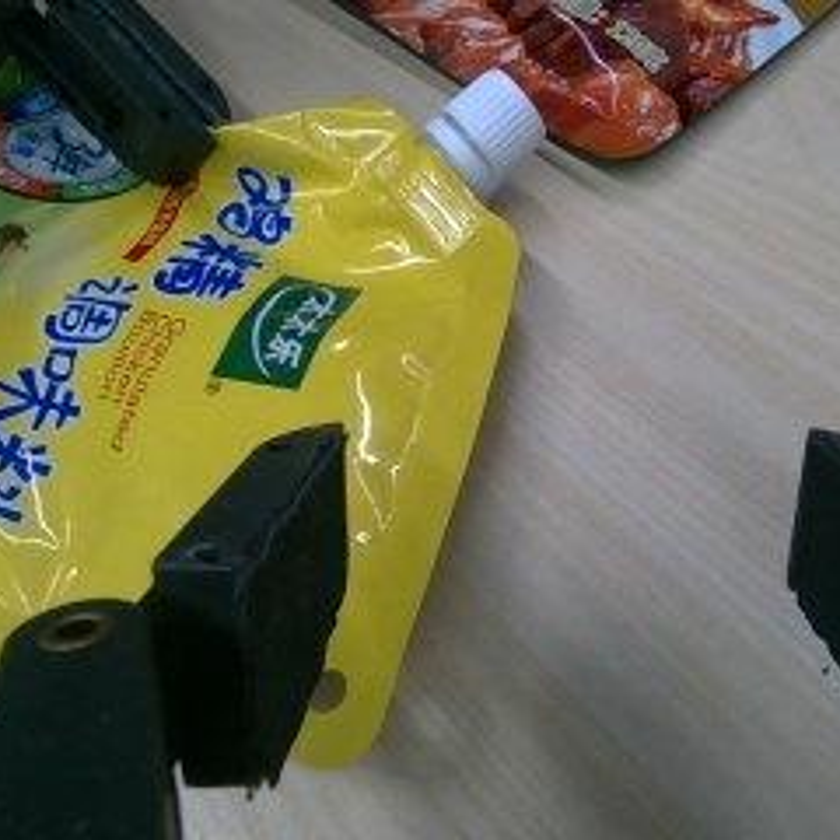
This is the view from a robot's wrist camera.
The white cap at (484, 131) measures 2.3 cm across.
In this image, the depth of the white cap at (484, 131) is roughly 16.6 cm.
